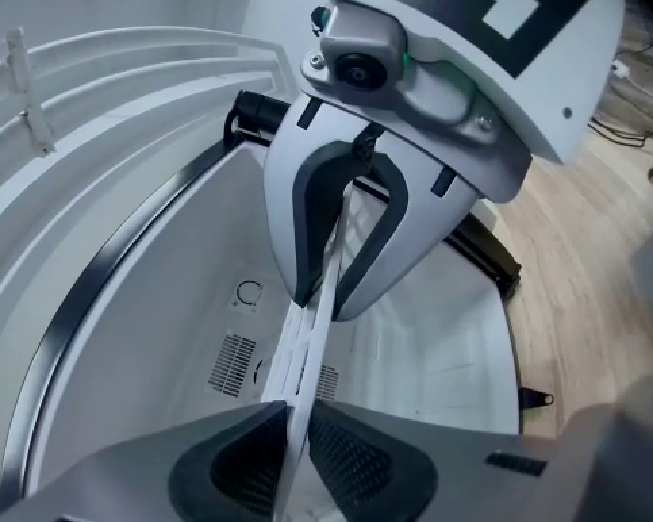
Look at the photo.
What's the depth of the white fridge at 152,298 in this frame? Answer in millimetres. Answer: About 111 mm from the camera.
What depth would a depth sensor at the camera report for the spot at pixel 275,138? Answer in millimetres. Answer: 107 mm or so.
Give me the range from the camera to the spot at pixel 369,188. Answer in millimetres. Answer: Somewhere near 243 mm.
If you stretched a string from the spot at pixel 344,134 straight to the white fridge at 152,298, how long would it be? Answer in millimetres. Answer: It comes to 160 mm.
Give me the range from the camera to the spot at pixel 148,280. Answer in millimetres. Answer: It's 104 mm away.
Compute the depth of the spot at pixel 211,154 in camera coordinates. Answer in millimetres. Answer: Maybe 171 mm.
What's the camera's distance to the spot at pixel 344,134? Answer in millimetres. Answer: Estimated at 101 mm.
